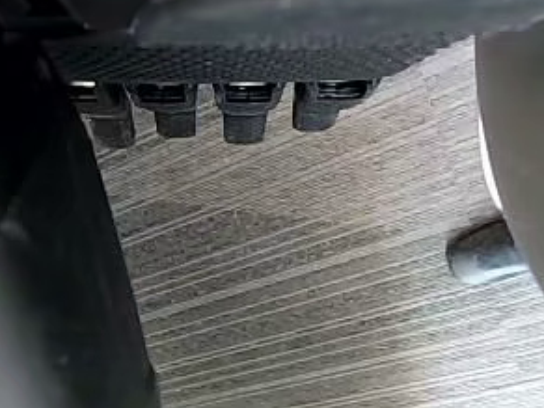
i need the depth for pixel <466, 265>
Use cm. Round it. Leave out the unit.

71

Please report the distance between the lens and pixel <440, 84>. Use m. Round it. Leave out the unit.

0.67

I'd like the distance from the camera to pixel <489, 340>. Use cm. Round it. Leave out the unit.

78

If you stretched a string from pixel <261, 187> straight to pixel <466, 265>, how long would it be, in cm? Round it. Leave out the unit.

27

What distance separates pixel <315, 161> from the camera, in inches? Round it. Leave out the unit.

28

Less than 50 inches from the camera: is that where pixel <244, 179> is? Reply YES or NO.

YES

